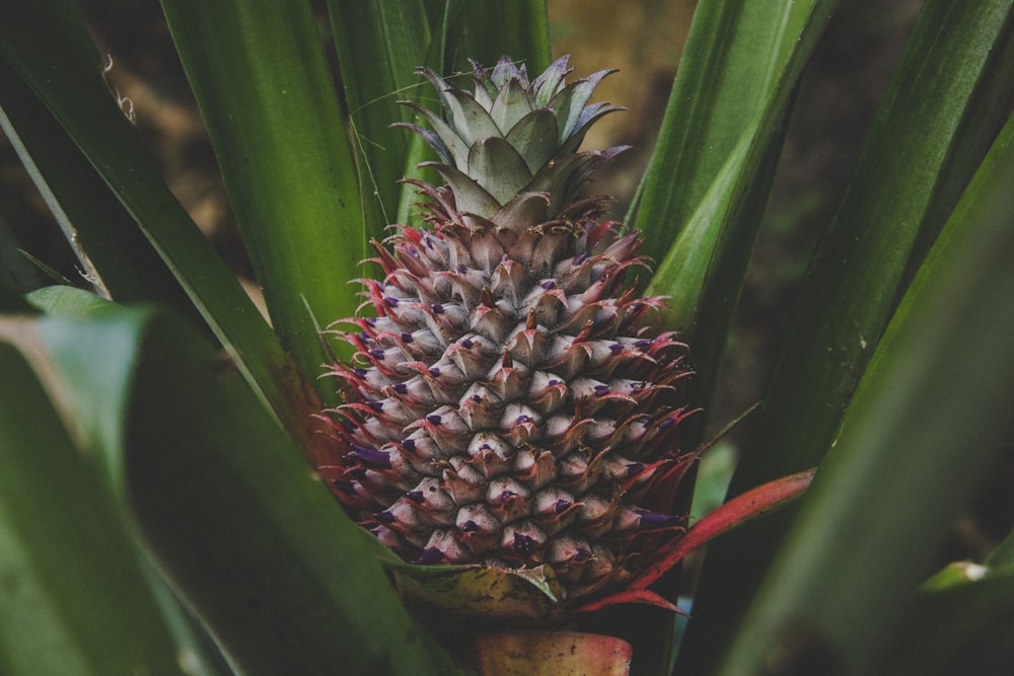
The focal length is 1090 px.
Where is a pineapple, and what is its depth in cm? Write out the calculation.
Position in the image: (510, 357)
Opposite edges: (502, 61), (518, 568)
Apparent span = √((518 - 502)² + (568 - 61)²) = 507 px
Real span ≈ 16.8 cm
Depth = focal length · real span / apparent span = 1090 · 16.8 / 507 = 36.1 cm
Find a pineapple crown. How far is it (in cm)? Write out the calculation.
Position in the image: (513, 137)
Opposite edges: (395, 125), (623, 108)
Apparent span = √((623 - 395)² + (125 - 108)²) = 229 px
Real span ≈ 7.7 cm
Depth = focal length · real span / apparent span = 1090 · 7.7 / 229 = 36.7 cm
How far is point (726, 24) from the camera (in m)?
0.413
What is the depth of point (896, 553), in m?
0.254
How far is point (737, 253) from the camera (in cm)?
41.0
